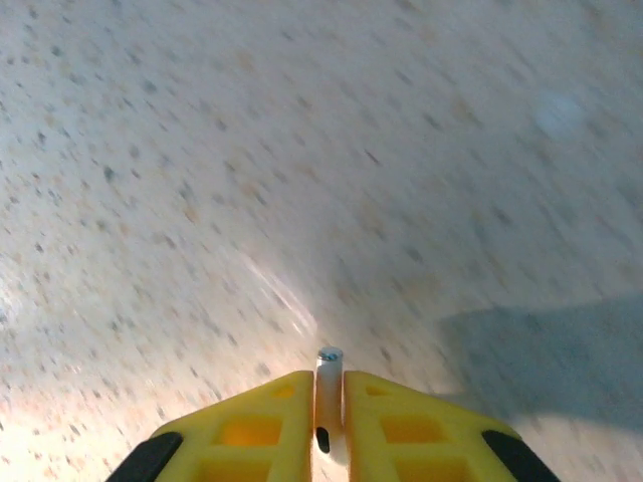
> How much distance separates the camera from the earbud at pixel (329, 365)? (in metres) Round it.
0.09 m
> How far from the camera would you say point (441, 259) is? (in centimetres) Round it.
9 cm
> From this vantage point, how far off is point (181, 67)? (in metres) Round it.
0.10 m
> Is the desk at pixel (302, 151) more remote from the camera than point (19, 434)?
no
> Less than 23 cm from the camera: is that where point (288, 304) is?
yes
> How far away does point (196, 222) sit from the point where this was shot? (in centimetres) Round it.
11 cm
